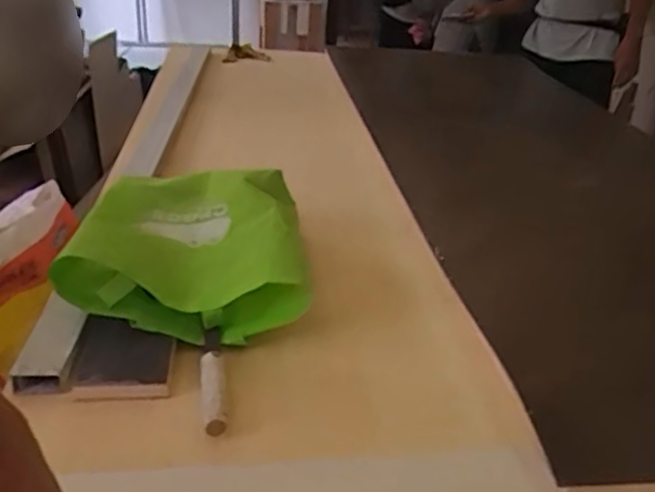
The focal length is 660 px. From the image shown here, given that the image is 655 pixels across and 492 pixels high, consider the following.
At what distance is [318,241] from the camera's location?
1003 mm

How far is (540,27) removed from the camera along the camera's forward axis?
2244 millimetres

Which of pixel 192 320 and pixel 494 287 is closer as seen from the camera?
pixel 192 320

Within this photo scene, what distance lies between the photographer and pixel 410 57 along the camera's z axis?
80.91 inches

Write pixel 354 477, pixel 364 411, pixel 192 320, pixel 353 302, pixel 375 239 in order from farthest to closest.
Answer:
1. pixel 375 239
2. pixel 353 302
3. pixel 192 320
4. pixel 364 411
5. pixel 354 477

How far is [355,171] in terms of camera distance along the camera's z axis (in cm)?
156.0

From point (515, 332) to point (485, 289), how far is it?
0.477 ft

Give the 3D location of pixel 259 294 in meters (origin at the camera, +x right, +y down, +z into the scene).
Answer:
(-0.077, 0.054, 0.745)

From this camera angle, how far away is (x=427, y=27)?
2.67 metres

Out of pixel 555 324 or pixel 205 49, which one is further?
pixel 205 49

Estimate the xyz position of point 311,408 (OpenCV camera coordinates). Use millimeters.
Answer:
(-17, 173, 697)

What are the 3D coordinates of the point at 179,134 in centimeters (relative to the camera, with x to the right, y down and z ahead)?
(-50.5, -38.2, 224.6)

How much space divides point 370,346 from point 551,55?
190.1 centimetres

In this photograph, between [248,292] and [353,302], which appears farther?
[353,302]

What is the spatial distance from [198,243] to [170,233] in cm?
5.4

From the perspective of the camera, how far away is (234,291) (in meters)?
0.76

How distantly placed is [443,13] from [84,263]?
2.17 m

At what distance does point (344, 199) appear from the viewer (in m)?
1.60

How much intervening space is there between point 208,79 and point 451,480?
1.80 metres

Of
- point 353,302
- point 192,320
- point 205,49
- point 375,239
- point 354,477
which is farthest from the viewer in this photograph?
point 205,49

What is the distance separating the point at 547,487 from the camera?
0.60 meters

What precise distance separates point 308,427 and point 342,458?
5.4cm

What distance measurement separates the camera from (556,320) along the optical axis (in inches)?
61.14
